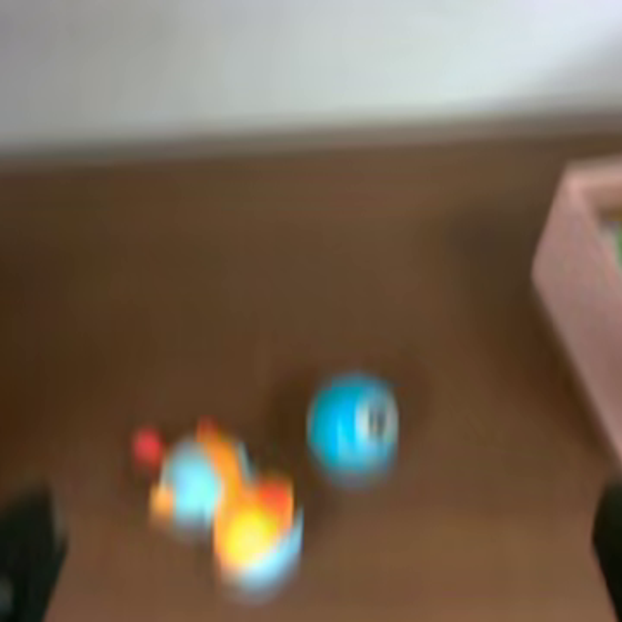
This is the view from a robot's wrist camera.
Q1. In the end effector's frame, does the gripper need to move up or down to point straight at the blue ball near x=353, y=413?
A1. Down.

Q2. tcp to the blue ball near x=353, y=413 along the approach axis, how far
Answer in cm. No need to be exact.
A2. Approximately 20 cm.

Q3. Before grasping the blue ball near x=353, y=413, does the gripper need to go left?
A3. No.

